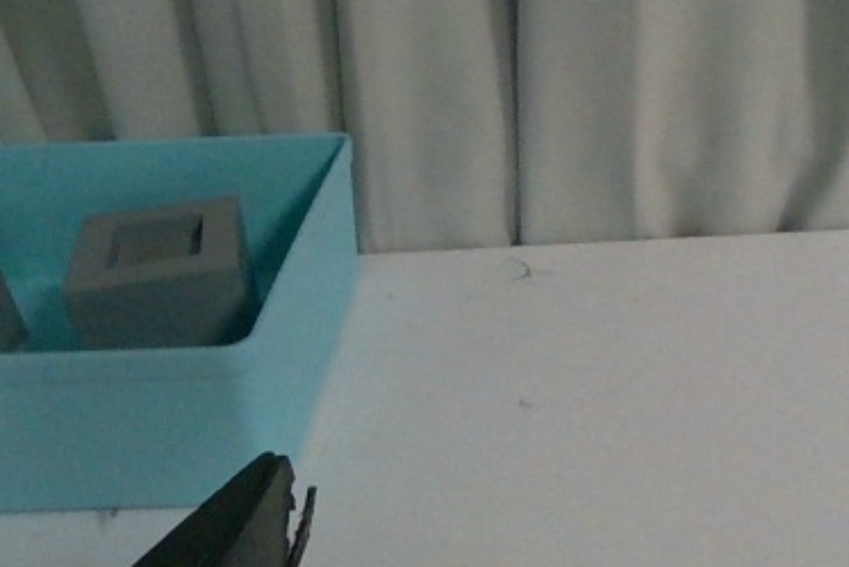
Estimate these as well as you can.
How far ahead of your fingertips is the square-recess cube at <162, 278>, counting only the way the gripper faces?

0.333 m

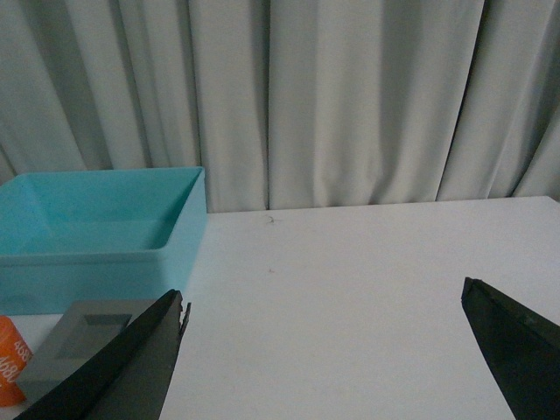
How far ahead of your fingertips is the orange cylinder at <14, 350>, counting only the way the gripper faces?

0.148 m

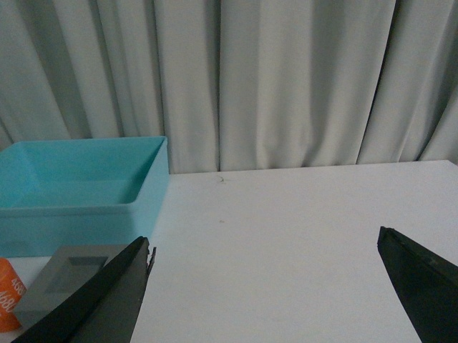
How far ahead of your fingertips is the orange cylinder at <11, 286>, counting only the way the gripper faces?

0.148 m

